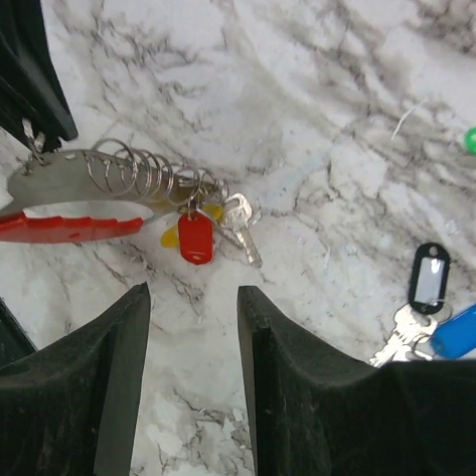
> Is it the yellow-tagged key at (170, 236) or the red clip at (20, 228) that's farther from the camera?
the yellow-tagged key
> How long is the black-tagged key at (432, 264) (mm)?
about 46 mm
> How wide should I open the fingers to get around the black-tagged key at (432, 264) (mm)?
about 21 mm
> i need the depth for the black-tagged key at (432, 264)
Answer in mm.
about 259 mm
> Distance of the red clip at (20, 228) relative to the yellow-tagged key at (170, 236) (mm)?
about 112 mm
